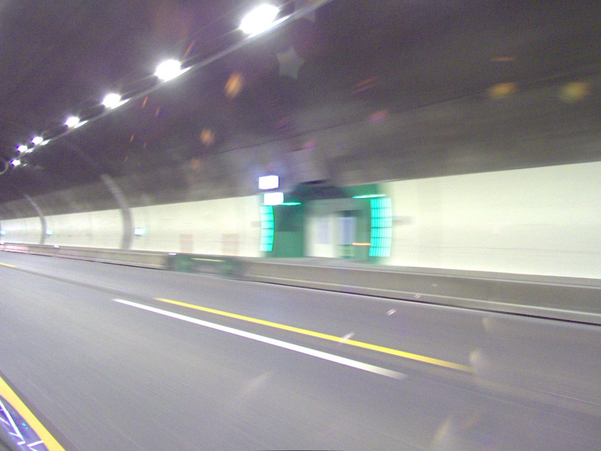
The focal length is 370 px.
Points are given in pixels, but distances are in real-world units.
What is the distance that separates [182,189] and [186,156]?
2.78 m

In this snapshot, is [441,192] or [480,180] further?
[441,192]

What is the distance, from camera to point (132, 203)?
85.1 ft

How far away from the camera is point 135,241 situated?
87.4 feet

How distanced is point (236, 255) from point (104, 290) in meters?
8.67

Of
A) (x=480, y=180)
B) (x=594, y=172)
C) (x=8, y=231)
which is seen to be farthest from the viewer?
(x=8, y=231)

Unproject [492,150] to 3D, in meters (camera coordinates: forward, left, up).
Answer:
(10.84, -5.58, 2.11)

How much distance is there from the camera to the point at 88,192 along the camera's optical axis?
28.9 meters

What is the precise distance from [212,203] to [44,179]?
20.3 meters

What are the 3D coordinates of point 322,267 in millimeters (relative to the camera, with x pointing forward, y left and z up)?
(16409, -956, -1801)

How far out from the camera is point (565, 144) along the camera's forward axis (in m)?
9.74

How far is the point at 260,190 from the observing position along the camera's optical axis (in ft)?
57.5

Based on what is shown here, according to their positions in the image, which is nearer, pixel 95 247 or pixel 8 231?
pixel 95 247

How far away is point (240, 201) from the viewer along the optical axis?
18.8 meters

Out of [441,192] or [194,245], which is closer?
[441,192]

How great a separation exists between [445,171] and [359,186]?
128 inches

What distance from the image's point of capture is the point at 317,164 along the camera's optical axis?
581 inches

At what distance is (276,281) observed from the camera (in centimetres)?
969

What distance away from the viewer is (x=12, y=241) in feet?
160

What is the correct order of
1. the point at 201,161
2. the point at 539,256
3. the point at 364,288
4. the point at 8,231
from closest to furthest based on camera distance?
the point at 364,288 < the point at 539,256 < the point at 201,161 < the point at 8,231

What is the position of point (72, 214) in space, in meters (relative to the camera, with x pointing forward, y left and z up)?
(33.68, 20.45, 1.00)

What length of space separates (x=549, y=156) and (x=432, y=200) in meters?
3.48

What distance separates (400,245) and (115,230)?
23517 mm
